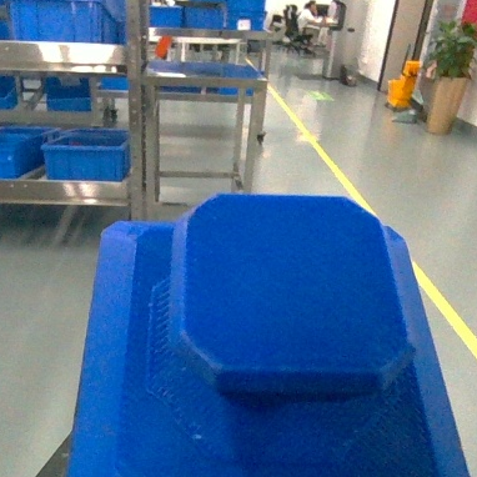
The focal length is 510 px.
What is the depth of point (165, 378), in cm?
6.3
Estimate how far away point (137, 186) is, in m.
2.354
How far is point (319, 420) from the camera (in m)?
0.063
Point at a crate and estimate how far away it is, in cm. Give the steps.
Pixel: (86, 155)
Edges: (44, 154), (129, 154)
Span in the image = 129 - 44 = 85 px
Physical span ≈ 36.4 cm
Depth = focal length × physical span / span in the image = 510 × 36.4 / 85 = 218.4 cm
